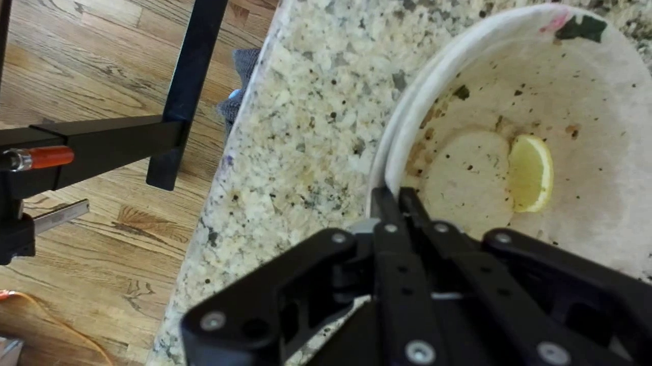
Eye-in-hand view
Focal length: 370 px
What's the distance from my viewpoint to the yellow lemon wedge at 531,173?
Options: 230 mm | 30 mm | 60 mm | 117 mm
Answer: 230 mm
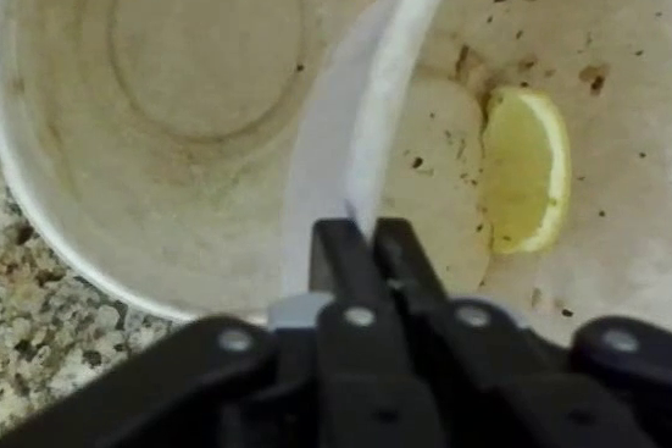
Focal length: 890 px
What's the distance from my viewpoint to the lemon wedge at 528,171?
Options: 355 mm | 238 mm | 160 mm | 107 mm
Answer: 238 mm
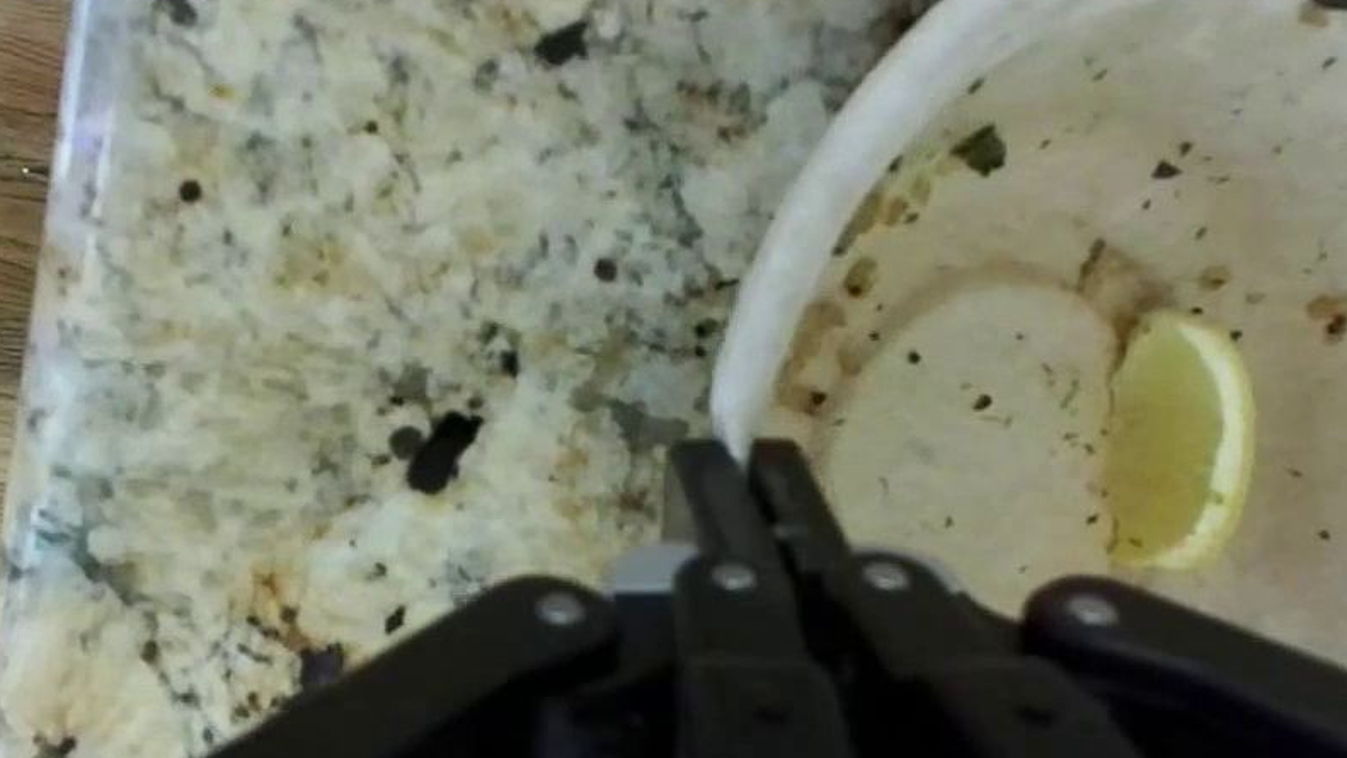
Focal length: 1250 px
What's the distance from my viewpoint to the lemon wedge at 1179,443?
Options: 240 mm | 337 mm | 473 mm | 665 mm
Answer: 240 mm
